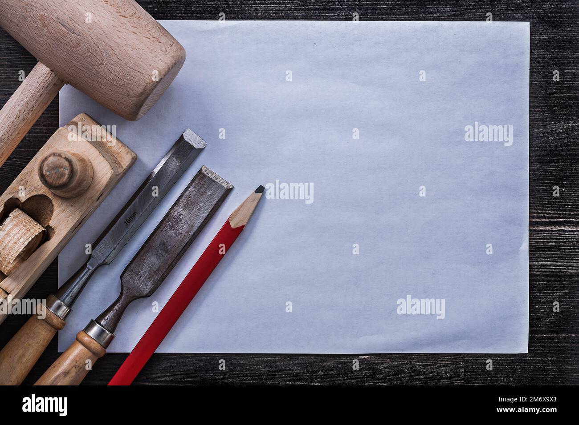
Give the depth of the red pencil relative to the camera. [mm] Reply in plain English.
Relative to the camera, the red pencil sits at a depth of 319 mm.
Please tell me the depth of the chisel steel blade at pixel (129,218) as seen from the camera. [mm] Reply in plain English.
The distance between the camera and the chisel steel blade at pixel (129,218) comes out to 320 mm.
Measure how far the chisel at pixel (143,274) and the white paper sheet at pixel (343,187) are from each other. [mm] Reply in plain English.
From the chisel at pixel (143,274) to the white paper sheet at pixel (343,187) it is 138 mm.
In this picture, how far from the camera is the white paper sheet, in mm? Reply in plain English.
The z-distance from the camera to the white paper sheet is 331 mm.
How far back from the lens is the chisel at pixel (143,274), in mm? Reply in plain English.
The estimated depth of the chisel at pixel (143,274) from the camera is 319 mm.
Say the depth of the point at (503,49). [mm] Reply in plain English.
From the lens, the point at (503,49) is about 332 mm away.
